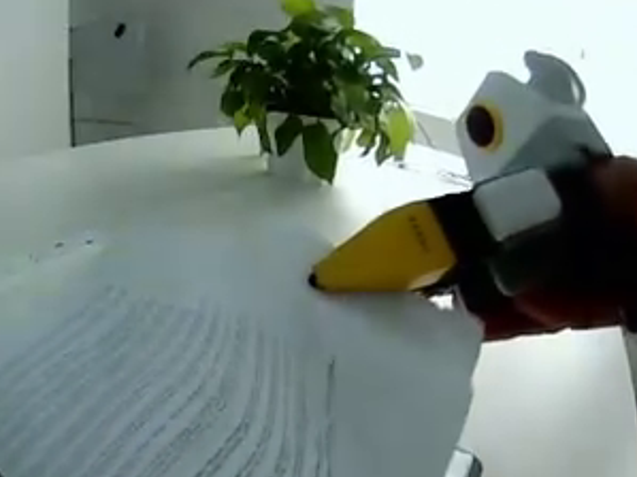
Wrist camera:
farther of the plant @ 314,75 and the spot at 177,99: the spot at 177,99
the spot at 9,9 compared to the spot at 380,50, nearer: the spot at 380,50
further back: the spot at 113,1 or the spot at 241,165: the spot at 113,1
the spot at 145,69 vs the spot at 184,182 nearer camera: the spot at 184,182
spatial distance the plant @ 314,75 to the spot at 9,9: 7.9 ft
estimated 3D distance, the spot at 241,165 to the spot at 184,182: 0.7 ft
